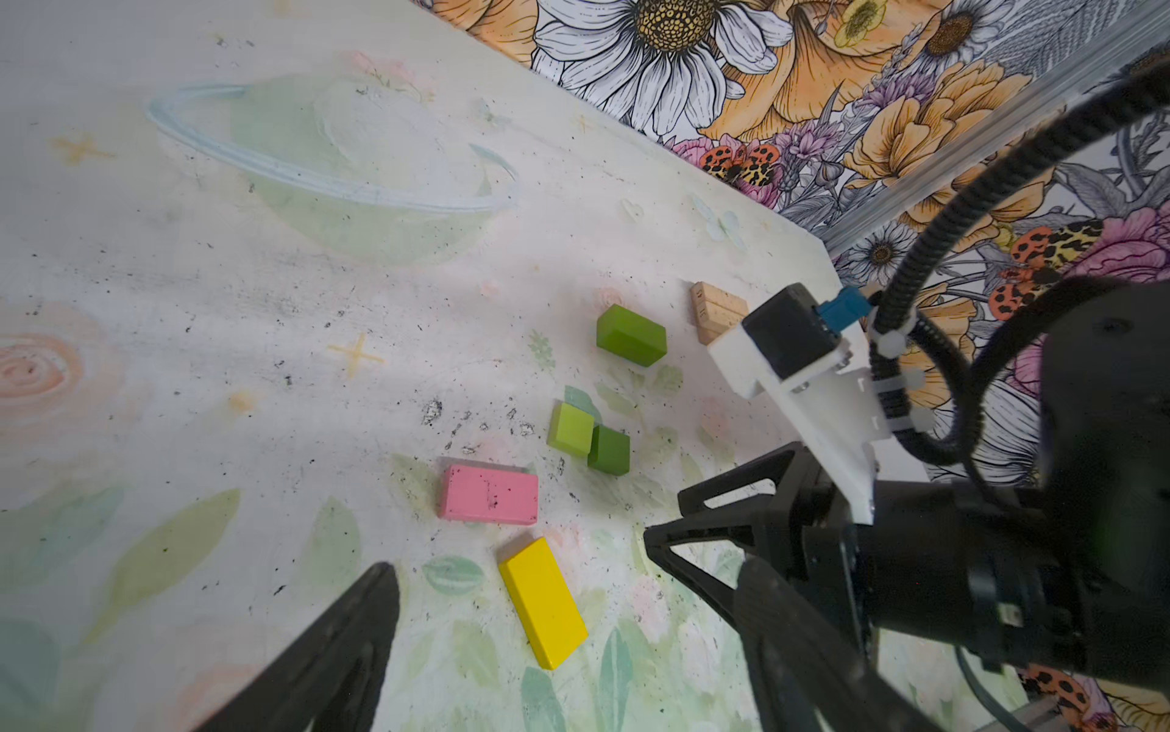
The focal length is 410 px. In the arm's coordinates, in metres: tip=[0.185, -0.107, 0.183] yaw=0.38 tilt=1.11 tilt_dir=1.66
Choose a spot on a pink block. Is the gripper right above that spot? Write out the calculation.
Pink block: at (493, 496)
Where the gripper would land: (405, 616)
Gap right in the picture ≈ 0.038 m
Gap up in the picture ≈ 0.060 m
Picture right, in the arm's axes = (cos(yaw), sin(yaw)) = (cos(0.38), sin(0.38)) = (0.929, 0.371)
Picture up, in the arm's axes = (-sin(yaw), cos(yaw)) = (-0.371, 0.929)
Move = gap right × picture right + gap up × picture up = 0.038 × (0.929, 0.371) + 0.060 × (-0.371, 0.929) = (0.013, 0.070) m
Goal = tip + move = (0.185, -0.107) + (0.013, 0.070) = (0.198, -0.037) m
Length of the move = √(0.013² + 0.070²) = 0.071 m
Lined up (within 0.02 m)? 0.071 ≥ 0.02, so no
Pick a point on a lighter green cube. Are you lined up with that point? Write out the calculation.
Lighter green cube: at (570, 433)
Where the gripper would land: (405, 616)
Gap right in the picture ≈ 0.093 m
Gap up in the picture ≈ 0.109 m
Picture right, in the arm's axes = (cos(yaw), sin(yaw)) = (cos(0.38), sin(0.38)) = (0.929, 0.371)
Picture up, in the arm's axes = (-sin(yaw), cos(yaw)) = (-0.371, 0.929)
Move = gap right × picture right + gap up × picture up = 0.093 × (0.929, 0.371) + 0.109 × (-0.371, 0.929) = (0.046, 0.136) m
Goal = tip + move = (0.185, -0.107) + (0.046, 0.136) = (0.231, 0.029) m
Length of the move = √(0.046² + 0.136²) = 0.144 m
Lined up (within 0.02 m)? 0.144 ≥ 0.02, so no
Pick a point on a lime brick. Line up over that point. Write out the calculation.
Lime brick: at (631, 337)
Where the gripper would land: (405, 616)
Gap right in the picture ≈ 0.148 m
Gap up in the picture ≈ 0.200 m
Picture right, in the arm's axes = (cos(yaw), sin(yaw)) = (cos(0.38), sin(0.38)) = (0.929, 0.371)
Picture up, in the arm's axes = (-sin(yaw), cos(yaw)) = (-0.371, 0.929)
Move = gap right × picture right + gap up × picture up = 0.148 × (0.929, 0.371) + 0.200 × (-0.371, 0.929) = (0.063, 0.241) m
Goal = tip + move = (0.185, -0.107) + (0.063, 0.241) = (0.248, 0.134) m
Length of the move = √(0.063² + 0.241²) = 0.249 m
Lined up before moving (within 0.02 m)? 0.249 ≥ 0.02, so no
